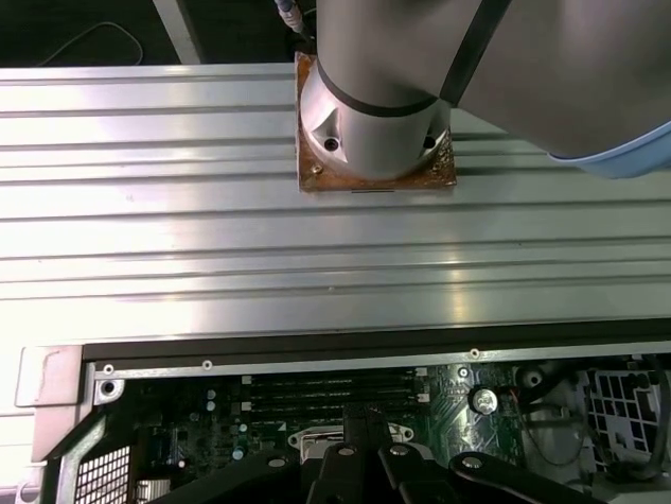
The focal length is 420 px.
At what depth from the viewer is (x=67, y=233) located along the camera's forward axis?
412mm

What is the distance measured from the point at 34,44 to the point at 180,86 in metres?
1.553

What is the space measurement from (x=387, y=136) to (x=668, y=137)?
193mm

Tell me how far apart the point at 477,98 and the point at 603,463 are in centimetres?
30.2

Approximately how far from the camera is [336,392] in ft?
1.151

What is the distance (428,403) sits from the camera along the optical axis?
0.346 meters

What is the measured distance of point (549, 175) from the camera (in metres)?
0.441

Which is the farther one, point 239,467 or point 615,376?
point 615,376

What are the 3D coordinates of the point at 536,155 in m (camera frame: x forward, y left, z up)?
(0.448, -0.215, 0.103)

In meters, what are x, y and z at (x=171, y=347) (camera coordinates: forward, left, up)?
(0.213, 0.084, -0.049)

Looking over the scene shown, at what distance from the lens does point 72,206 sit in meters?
0.419

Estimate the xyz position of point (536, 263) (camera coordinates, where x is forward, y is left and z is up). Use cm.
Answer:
(41.9, -20.2, -1.2)

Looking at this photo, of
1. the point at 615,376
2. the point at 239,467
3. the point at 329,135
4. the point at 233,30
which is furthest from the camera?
the point at 233,30

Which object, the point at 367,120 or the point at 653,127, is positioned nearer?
the point at 653,127

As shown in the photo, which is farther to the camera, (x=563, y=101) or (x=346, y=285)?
(x=346, y=285)

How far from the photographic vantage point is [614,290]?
41.3cm

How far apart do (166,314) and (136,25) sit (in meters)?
1.586

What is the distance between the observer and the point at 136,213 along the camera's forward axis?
0.419 metres

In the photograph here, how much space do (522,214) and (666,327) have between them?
0.727ft

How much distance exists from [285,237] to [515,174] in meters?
0.248

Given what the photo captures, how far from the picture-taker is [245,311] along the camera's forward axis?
0.399 meters

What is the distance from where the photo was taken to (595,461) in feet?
1.131

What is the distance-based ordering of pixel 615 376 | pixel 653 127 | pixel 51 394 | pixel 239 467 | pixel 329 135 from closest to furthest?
pixel 239 467 < pixel 51 394 < pixel 653 127 < pixel 615 376 < pixel 329 135
